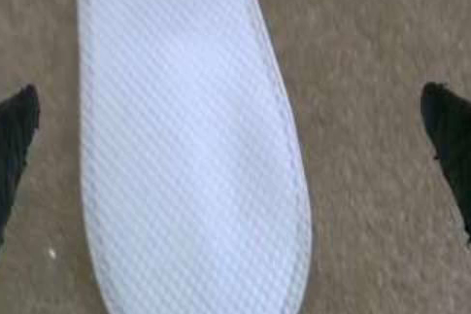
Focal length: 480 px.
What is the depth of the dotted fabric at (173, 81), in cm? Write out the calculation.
Physical size ≈ 10.7 cm
Opposite edges: (81, 97), (275, 64)
Apparent size = √((275 - 81)² + (97 - 64)²) = 197 px
Distance from the camera = focal length · physical size / apparent size = 480 · 10.7 / 197 = 26.1 cm
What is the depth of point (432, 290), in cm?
24.6
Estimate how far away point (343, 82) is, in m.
0.271
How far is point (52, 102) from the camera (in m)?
0.263
